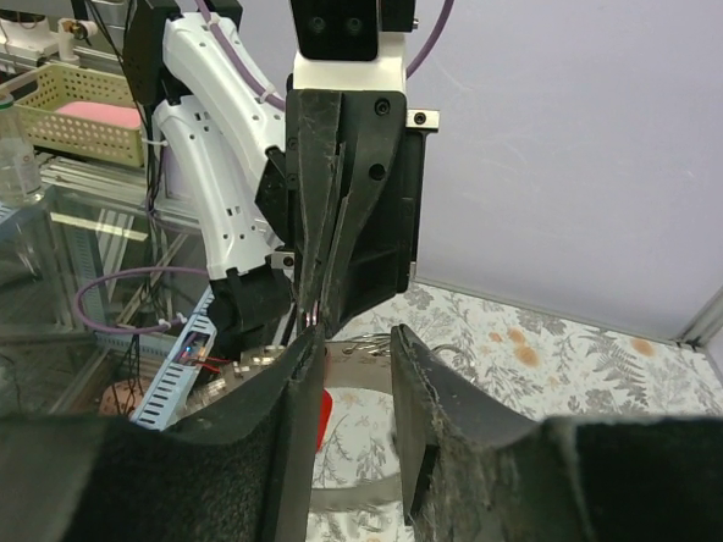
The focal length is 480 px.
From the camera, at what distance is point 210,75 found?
413mm

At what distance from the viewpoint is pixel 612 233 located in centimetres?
78.8

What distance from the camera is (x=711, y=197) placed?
72.7cm

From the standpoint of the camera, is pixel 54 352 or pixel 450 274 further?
pixel 450 274

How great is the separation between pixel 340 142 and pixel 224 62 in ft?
0.83

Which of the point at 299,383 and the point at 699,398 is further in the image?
the point at 699,398

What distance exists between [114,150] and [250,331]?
0.54 m

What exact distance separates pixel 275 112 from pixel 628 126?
1.774ft

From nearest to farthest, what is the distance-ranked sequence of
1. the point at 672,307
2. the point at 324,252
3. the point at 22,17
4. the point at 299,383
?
the point at 299,383
the point at 324,252
the point at 672,307
the point at 22,17

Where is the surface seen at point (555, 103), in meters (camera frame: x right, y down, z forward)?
(0.275, -0.239, 0.677)

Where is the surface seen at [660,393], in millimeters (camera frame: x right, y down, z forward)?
(464, 191, 734)

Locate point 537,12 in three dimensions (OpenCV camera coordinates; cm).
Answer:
(22.8, -33.3, 61.3)

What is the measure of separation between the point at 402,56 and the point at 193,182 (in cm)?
33.3

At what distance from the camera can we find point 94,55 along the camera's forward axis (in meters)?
1.17

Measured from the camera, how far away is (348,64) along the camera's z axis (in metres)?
0.24

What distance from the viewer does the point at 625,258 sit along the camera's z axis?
81.1cm

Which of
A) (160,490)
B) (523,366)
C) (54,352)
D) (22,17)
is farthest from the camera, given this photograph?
(22,17)

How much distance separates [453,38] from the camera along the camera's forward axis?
645 millimetres

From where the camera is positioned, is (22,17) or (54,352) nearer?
(54,352)

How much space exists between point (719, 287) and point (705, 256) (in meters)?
0.08

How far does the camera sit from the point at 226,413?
79 millimetres

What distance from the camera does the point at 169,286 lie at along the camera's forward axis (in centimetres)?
70.5

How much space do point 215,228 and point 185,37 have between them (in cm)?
18.5
